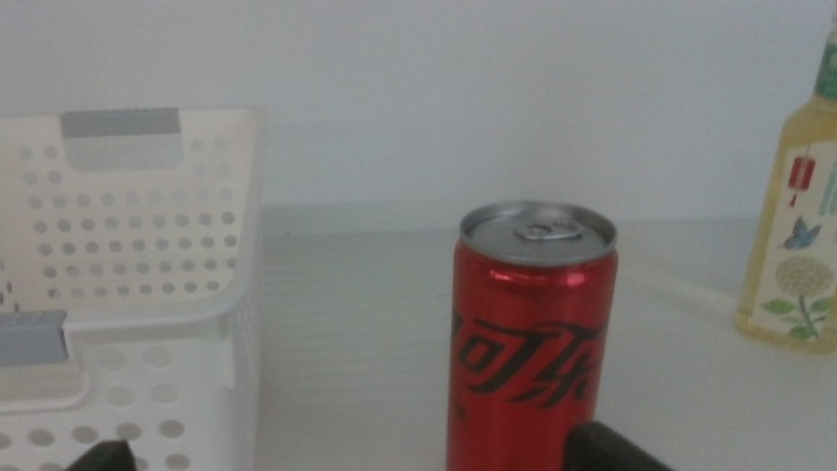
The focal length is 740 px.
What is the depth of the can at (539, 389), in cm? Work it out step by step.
Real size ≈ 5.1 cm
Opposite edges: (450, 380), (596, 395)
Size in the image = √((596 − 450)² + (395 − 380)²) = 147 px
Distance from the camera = focal length × real size / size in the image = 740 × 5.1 / 147 = 25.7 cm
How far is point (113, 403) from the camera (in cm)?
24.1
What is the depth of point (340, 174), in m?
0.620
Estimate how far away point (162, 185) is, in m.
0.474
